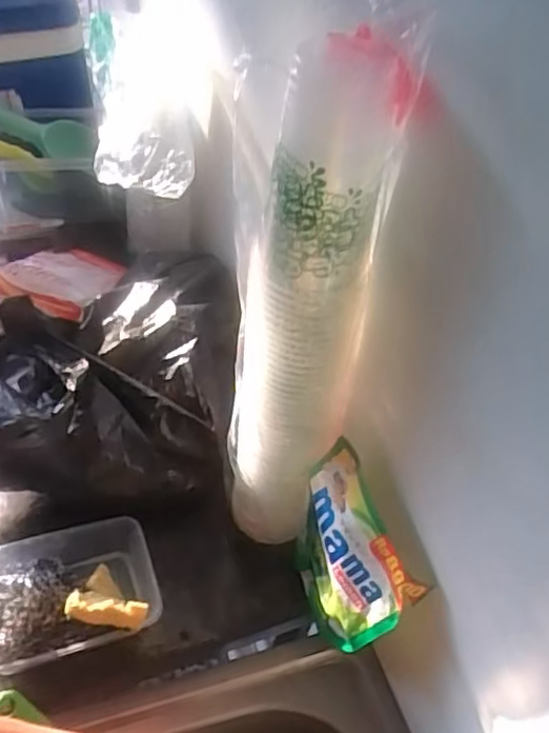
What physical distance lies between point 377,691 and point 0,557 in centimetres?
39.0

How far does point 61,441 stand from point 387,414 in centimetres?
32.8

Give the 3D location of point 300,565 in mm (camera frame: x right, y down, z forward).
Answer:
(27, 208, 716)

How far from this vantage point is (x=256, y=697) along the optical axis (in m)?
0.671

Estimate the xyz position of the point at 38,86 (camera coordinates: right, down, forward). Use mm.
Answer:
(-357, -422, 1031)

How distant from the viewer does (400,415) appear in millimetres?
538

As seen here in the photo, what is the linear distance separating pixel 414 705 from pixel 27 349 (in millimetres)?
531

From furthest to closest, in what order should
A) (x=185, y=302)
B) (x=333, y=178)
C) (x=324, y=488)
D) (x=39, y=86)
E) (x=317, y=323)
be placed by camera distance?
(x=39, y=86), (x=185, y=302), (x=324, y=488), (x=317, y=323), (x=333, y=178)

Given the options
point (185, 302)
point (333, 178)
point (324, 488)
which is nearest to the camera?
point (333, 178)

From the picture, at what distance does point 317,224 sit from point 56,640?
0.436 m

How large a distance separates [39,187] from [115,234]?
134 millimetres

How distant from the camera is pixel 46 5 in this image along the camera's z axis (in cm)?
101.8

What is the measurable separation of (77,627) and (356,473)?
0.970 feet

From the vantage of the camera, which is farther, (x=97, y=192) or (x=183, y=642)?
(x=97, y=192)

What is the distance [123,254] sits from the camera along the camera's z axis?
1000mm

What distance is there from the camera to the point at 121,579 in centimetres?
70.6

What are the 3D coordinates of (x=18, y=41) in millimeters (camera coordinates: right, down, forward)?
(-370, -469, 987)

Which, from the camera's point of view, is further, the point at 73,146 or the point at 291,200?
the point at 73,146

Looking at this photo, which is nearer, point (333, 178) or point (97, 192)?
point (333, 178)

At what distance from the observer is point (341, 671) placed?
2.250ft

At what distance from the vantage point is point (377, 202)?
0.450 m

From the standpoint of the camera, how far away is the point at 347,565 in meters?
0.581

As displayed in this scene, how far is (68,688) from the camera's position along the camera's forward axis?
65.1cm
